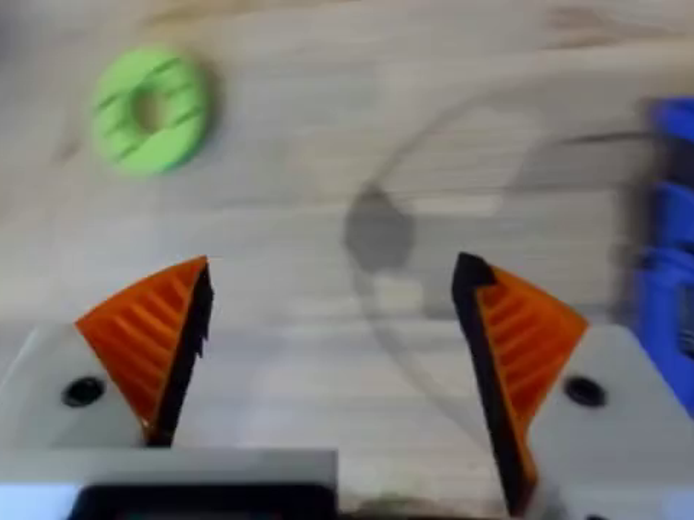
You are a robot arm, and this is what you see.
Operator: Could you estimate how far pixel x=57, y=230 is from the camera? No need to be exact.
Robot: ~43 cm.
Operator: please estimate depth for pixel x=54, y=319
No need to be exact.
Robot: ~45 cm.
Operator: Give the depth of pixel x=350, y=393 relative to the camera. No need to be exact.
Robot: ~41 cm.
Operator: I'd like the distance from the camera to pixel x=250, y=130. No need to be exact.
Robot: ~39 cm.
